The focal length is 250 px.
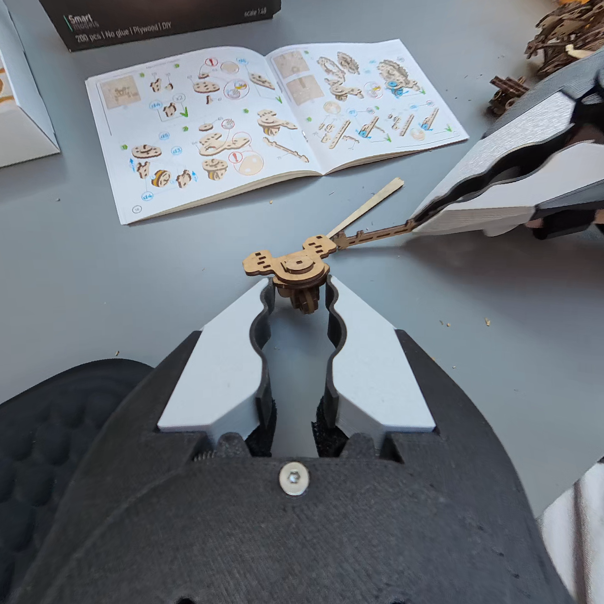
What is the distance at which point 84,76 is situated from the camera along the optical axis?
208mm

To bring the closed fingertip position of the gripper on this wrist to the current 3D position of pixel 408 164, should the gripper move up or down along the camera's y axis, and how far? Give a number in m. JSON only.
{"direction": "up", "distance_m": 0.107}

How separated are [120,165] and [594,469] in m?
0.40

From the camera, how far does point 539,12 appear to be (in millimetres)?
325

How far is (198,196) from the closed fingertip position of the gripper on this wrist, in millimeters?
99

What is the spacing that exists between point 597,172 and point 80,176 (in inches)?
12.44

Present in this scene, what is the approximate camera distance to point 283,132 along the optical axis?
20.4 cm

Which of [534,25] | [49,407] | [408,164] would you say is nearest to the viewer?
[49,407]

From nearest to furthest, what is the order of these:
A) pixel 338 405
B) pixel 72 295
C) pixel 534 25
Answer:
pixel 338 405
pixel 72 295
pixel 534 25

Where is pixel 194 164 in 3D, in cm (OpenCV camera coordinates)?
(-7.9, -10.2, 18.8)

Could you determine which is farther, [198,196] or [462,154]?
[462,154]

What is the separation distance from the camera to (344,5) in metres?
0.28

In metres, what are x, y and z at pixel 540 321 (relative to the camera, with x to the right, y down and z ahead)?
(0.180, 0.015, 0.191)

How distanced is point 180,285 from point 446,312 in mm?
187

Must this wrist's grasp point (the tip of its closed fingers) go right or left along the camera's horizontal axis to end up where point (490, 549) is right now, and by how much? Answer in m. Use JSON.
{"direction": "right", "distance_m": 0.031}

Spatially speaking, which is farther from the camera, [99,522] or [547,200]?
[547,200]

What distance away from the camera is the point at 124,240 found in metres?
0.17

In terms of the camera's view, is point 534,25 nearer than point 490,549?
No

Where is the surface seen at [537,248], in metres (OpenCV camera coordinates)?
(0.197, -0.045, 0.212)

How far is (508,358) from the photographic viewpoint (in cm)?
17.9

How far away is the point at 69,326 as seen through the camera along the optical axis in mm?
151

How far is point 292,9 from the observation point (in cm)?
26.6

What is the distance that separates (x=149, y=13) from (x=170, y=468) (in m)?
0.34

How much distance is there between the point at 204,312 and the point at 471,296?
0.19 meters

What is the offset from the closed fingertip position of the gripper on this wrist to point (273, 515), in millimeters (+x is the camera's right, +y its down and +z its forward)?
(-5, 53, -107)

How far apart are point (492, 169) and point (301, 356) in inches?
6.68

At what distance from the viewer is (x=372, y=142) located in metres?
0.21
